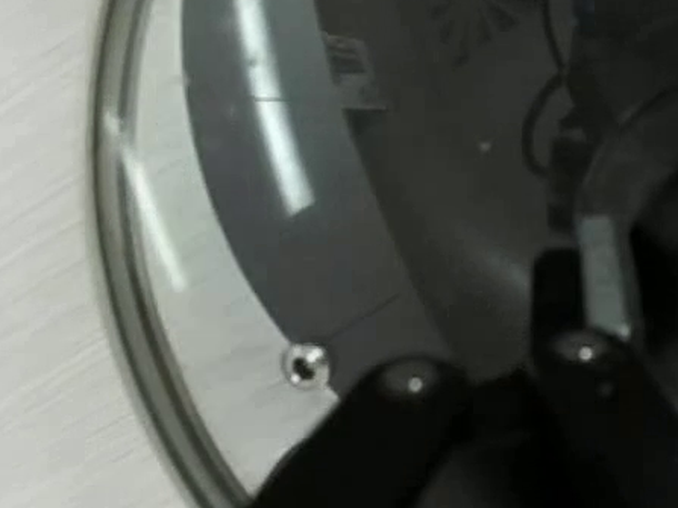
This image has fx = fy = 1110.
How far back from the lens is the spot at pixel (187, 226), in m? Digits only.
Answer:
0.402
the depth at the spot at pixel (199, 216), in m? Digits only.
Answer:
0.400
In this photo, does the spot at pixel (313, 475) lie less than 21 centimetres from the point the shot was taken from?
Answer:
yep
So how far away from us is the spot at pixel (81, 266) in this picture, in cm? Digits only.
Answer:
42.4
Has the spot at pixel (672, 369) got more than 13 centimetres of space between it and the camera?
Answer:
yep
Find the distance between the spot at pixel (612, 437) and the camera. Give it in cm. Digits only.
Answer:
10.5
